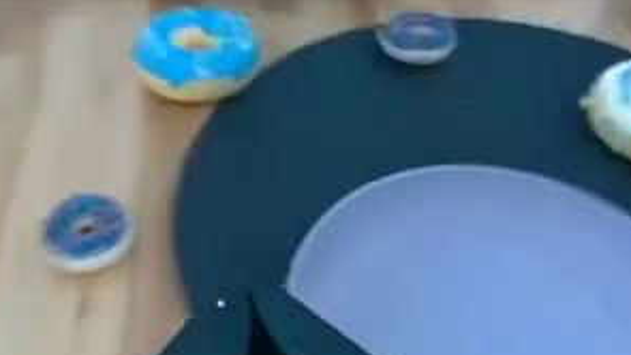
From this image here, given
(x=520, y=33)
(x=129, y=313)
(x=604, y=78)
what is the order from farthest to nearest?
(x=520, y=33)
(x=604, y=78)
(x=129, y=313)

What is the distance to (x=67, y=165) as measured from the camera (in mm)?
407

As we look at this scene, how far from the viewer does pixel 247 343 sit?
8.2 centimetres

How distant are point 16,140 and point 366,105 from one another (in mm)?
228

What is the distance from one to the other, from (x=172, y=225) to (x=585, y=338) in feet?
0.699

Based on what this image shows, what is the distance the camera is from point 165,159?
420 millimetres

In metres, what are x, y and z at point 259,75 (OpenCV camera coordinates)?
(-0.039, -0.069, 0.477)

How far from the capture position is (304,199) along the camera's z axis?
402 millimetres

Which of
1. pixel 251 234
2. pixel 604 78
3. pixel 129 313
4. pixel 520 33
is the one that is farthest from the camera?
pixel 520 33

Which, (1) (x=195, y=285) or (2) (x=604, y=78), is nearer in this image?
(1) (x=195, y=285)

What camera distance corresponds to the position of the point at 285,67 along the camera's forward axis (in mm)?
487

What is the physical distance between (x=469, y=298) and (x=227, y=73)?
0.199 m

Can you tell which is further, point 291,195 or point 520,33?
point 520,33

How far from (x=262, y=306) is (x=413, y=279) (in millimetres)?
274

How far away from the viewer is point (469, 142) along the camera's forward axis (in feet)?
1.472

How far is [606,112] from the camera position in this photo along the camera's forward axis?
44.8 centimetres

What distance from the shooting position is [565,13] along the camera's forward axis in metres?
0.569

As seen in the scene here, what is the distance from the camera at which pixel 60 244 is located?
1.147ft

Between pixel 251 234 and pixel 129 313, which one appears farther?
pixel 251 234

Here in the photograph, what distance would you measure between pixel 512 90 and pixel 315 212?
175mm

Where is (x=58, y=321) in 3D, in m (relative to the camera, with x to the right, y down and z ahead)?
(-0.129, 0.073, 0.332)

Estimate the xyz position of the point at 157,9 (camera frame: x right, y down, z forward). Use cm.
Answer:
(-12.4, -13.2, 53.4)

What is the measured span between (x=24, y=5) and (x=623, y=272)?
0.452 metres
